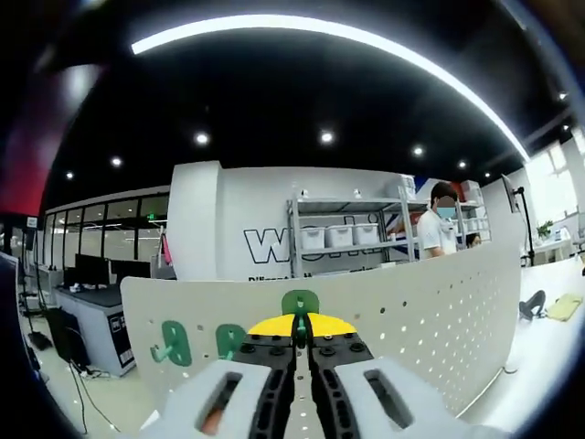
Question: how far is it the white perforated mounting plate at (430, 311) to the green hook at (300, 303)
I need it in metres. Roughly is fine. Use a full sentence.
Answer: As the crow flies, the white perforated mounting plate at (430, 311) to the green hook at (300, 303) is 0.15 metres.

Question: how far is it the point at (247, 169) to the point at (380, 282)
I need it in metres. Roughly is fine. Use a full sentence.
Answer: As the crow flies, the point at (247, 169) to the point at (380, 282) is 2.87 metres.

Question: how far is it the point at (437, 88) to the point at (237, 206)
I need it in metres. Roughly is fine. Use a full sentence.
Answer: As the crow flies, the point at (437, 88) to the point at (237, 206) is 3.28 metres.

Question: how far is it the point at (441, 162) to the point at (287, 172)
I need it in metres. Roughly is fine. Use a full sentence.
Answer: As the crow flies, the point at (441, 162) to the point at (287, 172) is 3.28 metres.

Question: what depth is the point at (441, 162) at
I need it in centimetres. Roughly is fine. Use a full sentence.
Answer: The distance between the lens and the point at (441, 162) is 312 centimetres.

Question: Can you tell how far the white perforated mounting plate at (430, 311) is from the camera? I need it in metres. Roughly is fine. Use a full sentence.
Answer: Seen from the camera, the white perforated mounting plate at (430, 311) lies at a depth of 0.15 metres.

